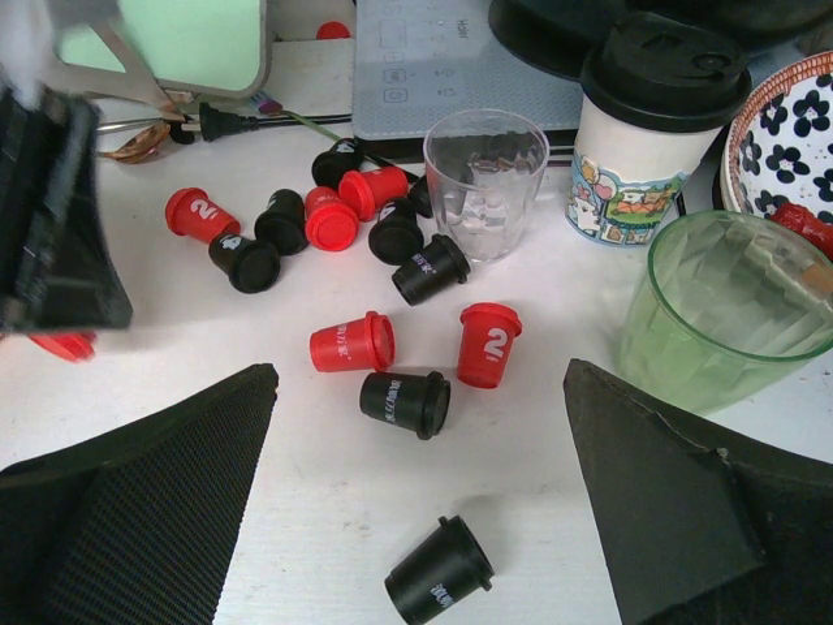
Before grasping the green translucent cup at (730,313), should you move the gripper right? yep
After a 3 in push forward along its pointing axis, is the end effector still shy of the green translucent cup at (730,313)? yep
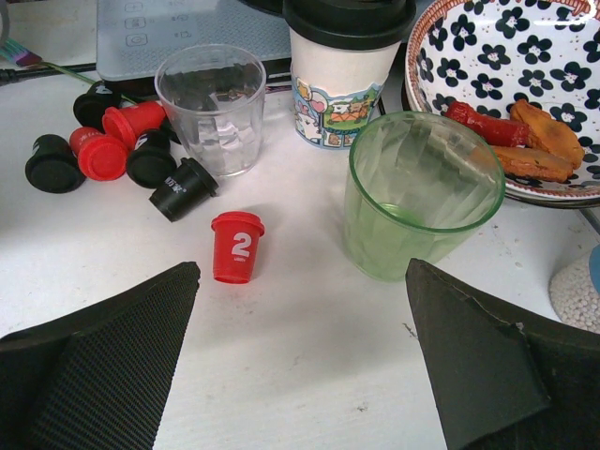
Before grasping the flowered plate at (486,53), should you move the gripper right? yep
After a 8 in push forward along its pointing axis, is the end effector still shy of the flowered plate at (486,53)? yep
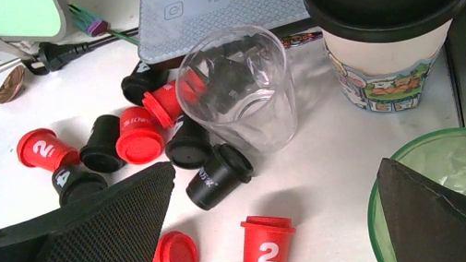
Before grasping the spoon at (11,86), should you move the gripper right? nope
After a 4 in push forward along its pointing axis, is the end effector still shy of the spoon at (11,86)? yep
